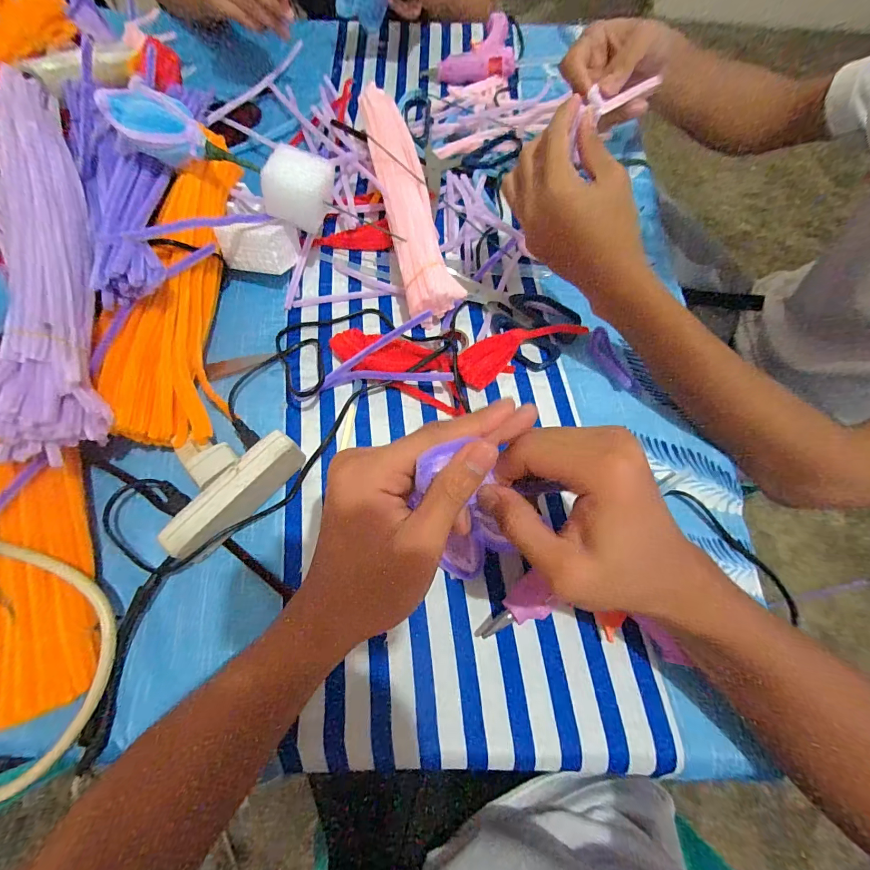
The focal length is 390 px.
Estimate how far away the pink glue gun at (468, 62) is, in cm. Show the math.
Edges: (429, 78), (505, 14)
Real span ≈ 13.5 cm
Span in the image = √((505 − 429)² + (78 − 14)²) = 99 px
Distance from the camera = focal length × real span ÷ span in the image = 390 × 13.5 ÷ 99 = 53.2 cm
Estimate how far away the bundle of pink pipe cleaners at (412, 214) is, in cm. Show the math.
Edges: (383, 90), (440, 319)
Real span ≈ 25.0 cm
Span in the image = √((440 − 383)² + (319 − 90)²) = 236 px
Distance from the camera = focal length × real span ÷ span in the image = 390 × 25.0 ÷ 236 = 41.3 cm
